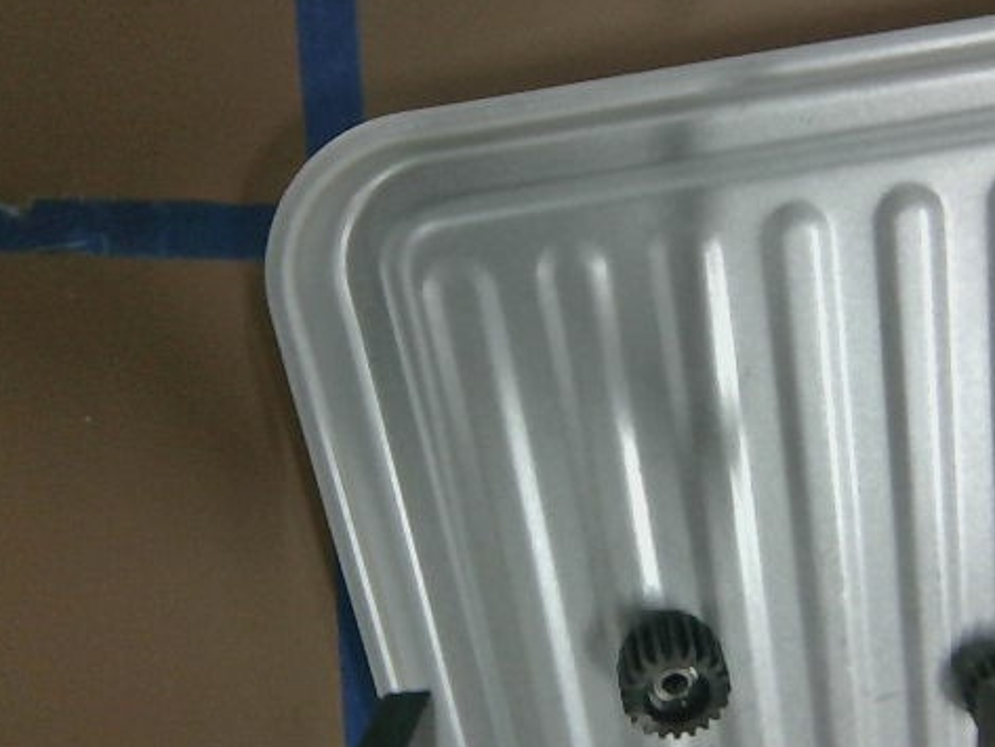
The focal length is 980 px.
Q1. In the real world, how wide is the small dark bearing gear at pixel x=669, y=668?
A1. roughly 21mm

